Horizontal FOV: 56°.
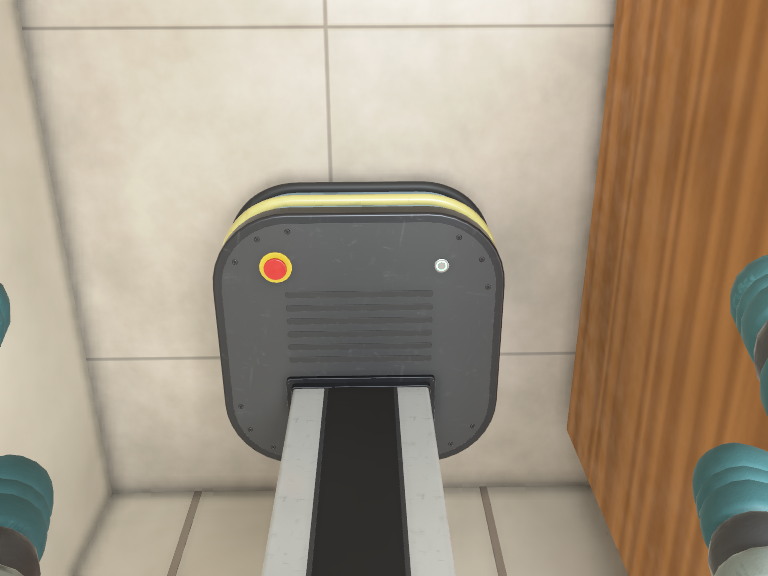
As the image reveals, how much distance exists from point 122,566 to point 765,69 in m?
1.286

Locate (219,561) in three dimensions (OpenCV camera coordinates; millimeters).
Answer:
(-305, 508, 1354)

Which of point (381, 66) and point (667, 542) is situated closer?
point (667, 542)

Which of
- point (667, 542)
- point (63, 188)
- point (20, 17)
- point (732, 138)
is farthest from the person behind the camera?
point (63, 188)

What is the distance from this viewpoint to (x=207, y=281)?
134.0 centimetres

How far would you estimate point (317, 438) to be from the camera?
1010mm

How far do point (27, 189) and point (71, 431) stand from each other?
44.8 centimetres

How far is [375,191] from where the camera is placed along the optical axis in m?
1.178

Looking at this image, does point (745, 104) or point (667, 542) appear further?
point (667, 542)

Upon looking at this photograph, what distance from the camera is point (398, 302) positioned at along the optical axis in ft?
3.589

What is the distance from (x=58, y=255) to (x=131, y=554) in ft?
1.881

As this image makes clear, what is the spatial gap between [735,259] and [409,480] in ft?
1.520

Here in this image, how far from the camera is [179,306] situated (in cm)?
135.9

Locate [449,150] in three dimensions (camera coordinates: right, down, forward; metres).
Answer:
(0.112, -0.236, 1.250)

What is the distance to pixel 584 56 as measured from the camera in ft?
3.909

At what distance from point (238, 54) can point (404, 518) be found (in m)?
0.768

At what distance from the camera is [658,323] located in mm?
971

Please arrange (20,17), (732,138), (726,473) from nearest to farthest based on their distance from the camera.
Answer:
(726,473) < (732,138) < (20,17)

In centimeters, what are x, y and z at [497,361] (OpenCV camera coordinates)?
(17.7, 11.5, 114.0)

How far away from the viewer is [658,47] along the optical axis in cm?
96.0

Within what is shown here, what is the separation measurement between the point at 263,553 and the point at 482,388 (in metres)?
0.555

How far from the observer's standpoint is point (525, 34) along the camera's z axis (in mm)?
1176

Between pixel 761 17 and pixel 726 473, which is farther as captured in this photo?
pixel 761 17
